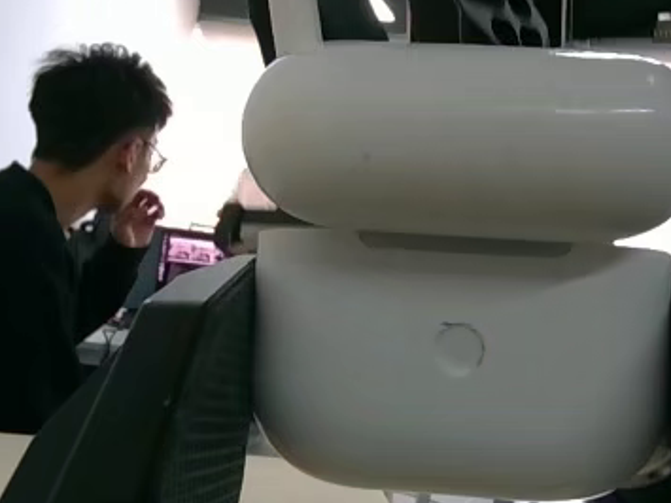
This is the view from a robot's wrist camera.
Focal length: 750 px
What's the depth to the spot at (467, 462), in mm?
I'd estimate 83 millimetres.
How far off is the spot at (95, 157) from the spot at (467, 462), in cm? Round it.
It's about 102 centimetres.
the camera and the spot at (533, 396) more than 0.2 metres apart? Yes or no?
no
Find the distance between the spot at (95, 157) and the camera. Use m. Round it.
1.03 metres, roughly.
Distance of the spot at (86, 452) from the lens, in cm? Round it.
Close to 6 centimetres.
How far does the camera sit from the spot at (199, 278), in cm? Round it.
Its depth is about 9 centimetres.
